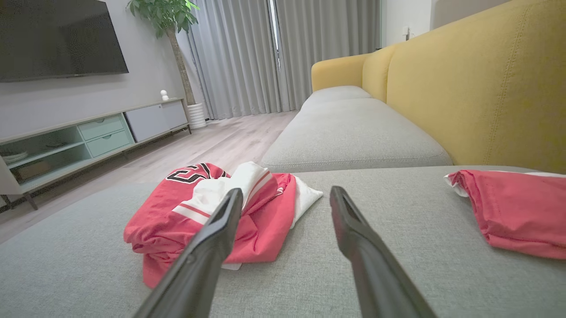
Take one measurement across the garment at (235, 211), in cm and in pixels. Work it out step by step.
Real size ≈ 27.4 cm
Edge pixels: (124, 236), (321, 193)
Apparent size = √((321 − 124)² + (236 − 193)²) = 202 px
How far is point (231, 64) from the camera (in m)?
3.55
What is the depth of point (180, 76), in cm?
310.6
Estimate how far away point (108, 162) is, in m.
2.29
